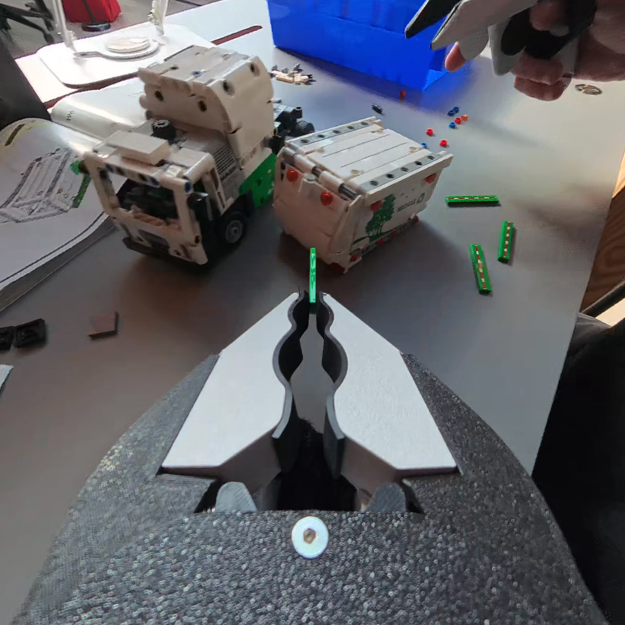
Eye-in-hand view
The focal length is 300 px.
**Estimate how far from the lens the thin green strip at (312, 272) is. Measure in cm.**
15.6cm from the camera.

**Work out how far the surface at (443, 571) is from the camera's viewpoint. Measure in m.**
It's about 0.043m away.

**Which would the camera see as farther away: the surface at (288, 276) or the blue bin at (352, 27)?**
The blue bin at (352, 27) is the farther one.

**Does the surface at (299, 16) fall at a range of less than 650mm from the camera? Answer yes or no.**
Yes

